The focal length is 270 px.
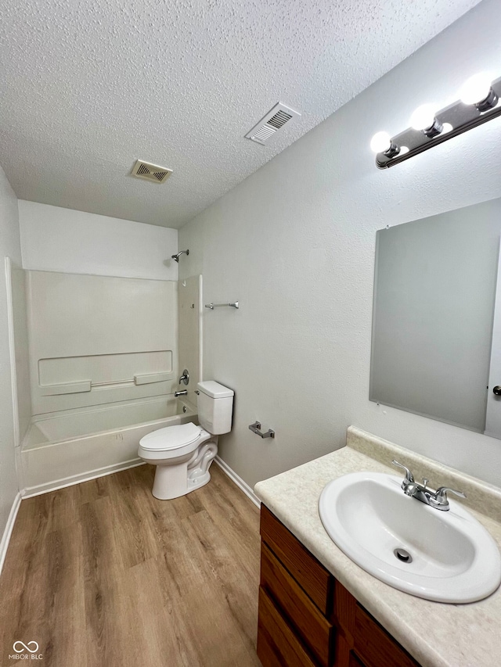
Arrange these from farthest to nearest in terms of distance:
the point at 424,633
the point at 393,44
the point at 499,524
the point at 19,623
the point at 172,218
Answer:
1. the point at 172,218
2. the point at 19,623
3. the point at 393,44
4. the point at 499,524
5. the point at 424,633

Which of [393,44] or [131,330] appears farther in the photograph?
[131,330]

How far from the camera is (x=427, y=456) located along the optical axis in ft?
3.38

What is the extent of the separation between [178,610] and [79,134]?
2540mm

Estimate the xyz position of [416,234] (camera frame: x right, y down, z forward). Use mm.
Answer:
(633, -375, 1045)

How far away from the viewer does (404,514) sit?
91cm

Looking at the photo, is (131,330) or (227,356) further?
(131,330)

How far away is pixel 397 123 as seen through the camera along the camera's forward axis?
3.59ft

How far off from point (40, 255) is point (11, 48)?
1913mm

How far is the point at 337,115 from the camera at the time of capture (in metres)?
1.33

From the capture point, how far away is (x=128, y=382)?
3.09 meters

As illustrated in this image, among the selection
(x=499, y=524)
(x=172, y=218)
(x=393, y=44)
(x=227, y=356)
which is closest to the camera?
(x=499, y=524)

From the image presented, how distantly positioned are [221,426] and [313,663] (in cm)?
151

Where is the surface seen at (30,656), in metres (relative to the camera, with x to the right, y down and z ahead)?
(-0.90, 1.32, 1.12)

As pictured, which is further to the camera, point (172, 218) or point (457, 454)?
point (172, 218)

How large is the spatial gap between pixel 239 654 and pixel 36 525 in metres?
1.52

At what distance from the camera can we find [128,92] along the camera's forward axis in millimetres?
1248

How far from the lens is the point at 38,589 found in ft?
4.58

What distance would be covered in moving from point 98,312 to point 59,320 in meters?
0.35

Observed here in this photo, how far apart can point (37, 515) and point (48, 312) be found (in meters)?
1.70

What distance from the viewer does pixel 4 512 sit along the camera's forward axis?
1656 mm

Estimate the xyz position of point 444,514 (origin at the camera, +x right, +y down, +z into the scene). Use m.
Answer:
(0.58, 0.55, 0.83)

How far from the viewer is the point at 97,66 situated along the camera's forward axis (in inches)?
43.9
